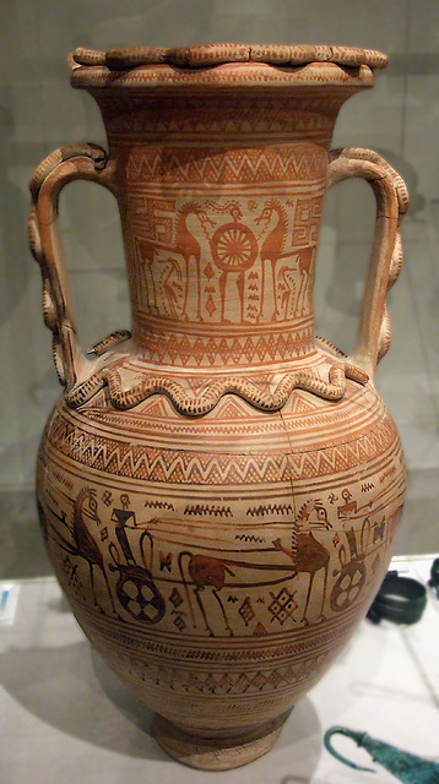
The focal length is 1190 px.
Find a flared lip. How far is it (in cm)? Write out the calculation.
Position in the image: (226, 66)
Edges: (71, 69), (385, 64)
Size in pixels = √((385 - 71)² + (69 - 64)²) = 314 px
Actual size ≈ 24.1 cm
Depth = focal length · actual size / size in pixels = 1190 · 24.1 / 314 = 91.3 cm
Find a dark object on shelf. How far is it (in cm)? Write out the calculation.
Position in the image: (399, 600)
Edges: (367, 615), (424, 588)
Size in pixels = √((424 - 367)² + (615 - 588)²) = 63 px
Actual size ≈ 7.4 cm
Depth = focal length · actual size / size in pixels = 1190 · 7.4 / 63 = 139.8 cm
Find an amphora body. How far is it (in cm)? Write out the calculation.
Position in the image: (217, 392)
Edges: (217, 765), (222, 49)
Size in pixels = √((222 - 217)² + (765 - 49)²) = 716 px
Actual size ≈ 58.9 cm
Depth = focal length · actual size / size in pixels = 1190 · 58.9 / 716 = 97.9 cm
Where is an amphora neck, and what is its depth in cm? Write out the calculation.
Position in the image: (222, 222)
Edges: (217, 94), (225, 364)
Size in pixels = √((225 - 217)² + (364 - 94)²) = 270 px
Actual size ≈ 22.1 cm
Depth = focal length · actual size / size in pixels = 1190 · 22.1 / 270 = 97.4 cm
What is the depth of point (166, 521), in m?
0.945
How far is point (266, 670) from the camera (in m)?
1.008
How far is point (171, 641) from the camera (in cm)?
99.0
